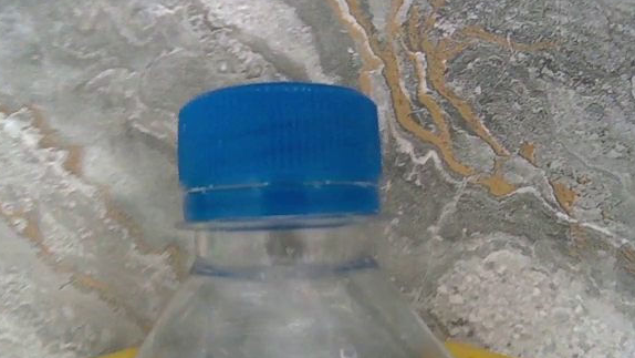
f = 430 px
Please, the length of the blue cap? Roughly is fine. Measured along its longest side, the blue cap is about 4 cm.
